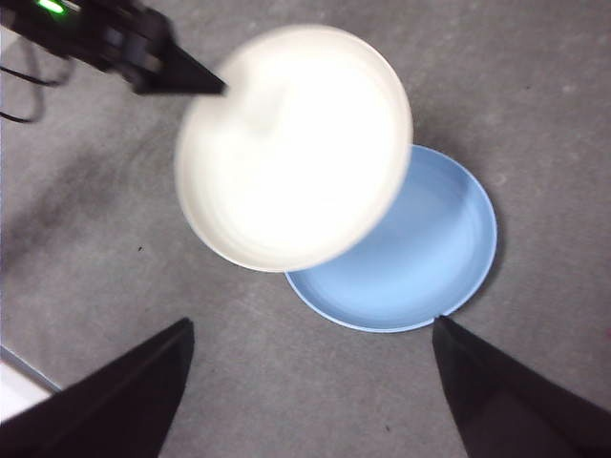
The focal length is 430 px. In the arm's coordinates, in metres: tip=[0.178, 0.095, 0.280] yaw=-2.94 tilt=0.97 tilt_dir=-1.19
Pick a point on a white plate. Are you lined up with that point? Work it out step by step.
White plate: pixel (297, 147)
Where the gripper would land if lowered straight down: (393, 443)
Offset right in the picture ≈ -0.048 m
Offset up in the picture ≈ 0.209 m
Picture right, in the arm's axes = (cos(yaw), sin(yaw)) = (cos(-2.94), sin(-2.94)) = (-0.980, -0.200)
Picture up, in the arm's axes = (-sin(yaw), cos(yaw)) = (0.200, -0.980)
Move = offset right · picture right + offset up · picture up = -0.048 · (-0.980, -0.200) + 0.209 · (0.200, -0.980) = (0.089, -0.195) m
Goal = tip + move = (0.178, 0.095) + (0.089, -0.195) = (0.267, -0.100) m
Length of the move = √(0.089² + (-0.195)²) = 0.214 m
Lined up (within 0.02 m)? 0.214 ≥ 0.02, so no
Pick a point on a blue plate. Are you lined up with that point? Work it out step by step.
Blue plate: pixel (420, 259)
Where the gripper would land if lowered straight down: (393, 443)
Offset right in the picture ≈ 0.041 m
Offset up in the picture ≈ 0.153 m
Picture right, in the arm's axes = (cos(yaw), sin(yaw)) = (cos(-2.94), sin(-2.94)) = (-0.980, -0.200)
Picture up, in the arm's axes = (-sin(yaw), cos(yaw)) = (0.200, -0.980)
Move = offset right · picture right + offset up · picture up = 0.041 · (-0.980, -0.200) + 0.153 · (0.200, -0.980) = (-0.010, -0.158) m
Goal = tip + move = (0.178, 0.095) + (-0.010, -0.158) = (0.168, -0.063) m
Length of the move = √((-0.010)² + (-0.158)²) = 0.158 m
Lined up (within 0.02 m)? 0.158 ≥ 0.02, so no
